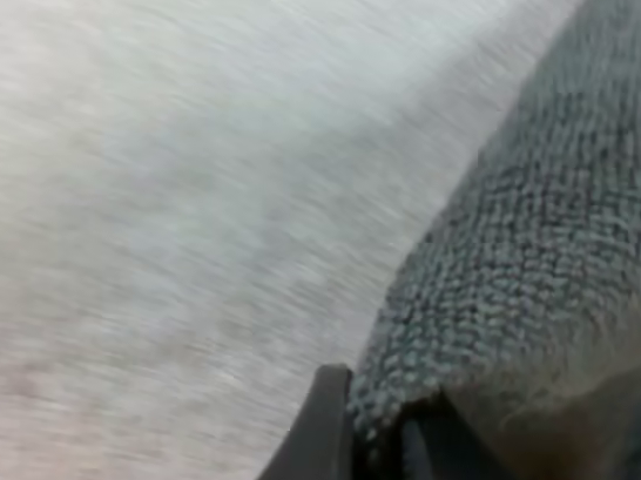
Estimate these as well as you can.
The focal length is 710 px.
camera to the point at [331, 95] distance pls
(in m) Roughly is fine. 0.20
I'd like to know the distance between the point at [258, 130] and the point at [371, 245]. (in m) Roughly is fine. 0.05
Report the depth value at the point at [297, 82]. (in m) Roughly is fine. 0.20
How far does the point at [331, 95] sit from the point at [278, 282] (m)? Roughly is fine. 0.06
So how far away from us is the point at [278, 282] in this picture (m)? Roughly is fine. 0.20
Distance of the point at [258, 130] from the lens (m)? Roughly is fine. 0.20
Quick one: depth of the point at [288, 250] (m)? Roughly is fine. 0.20
